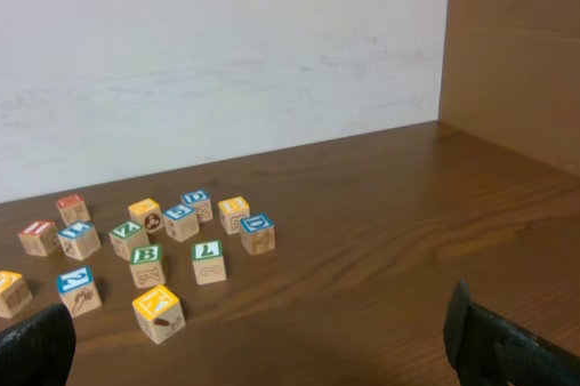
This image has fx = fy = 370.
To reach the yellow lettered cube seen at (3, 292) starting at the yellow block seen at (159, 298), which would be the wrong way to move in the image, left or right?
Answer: Right.
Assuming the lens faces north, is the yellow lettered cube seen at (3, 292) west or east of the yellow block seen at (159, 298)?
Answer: West.
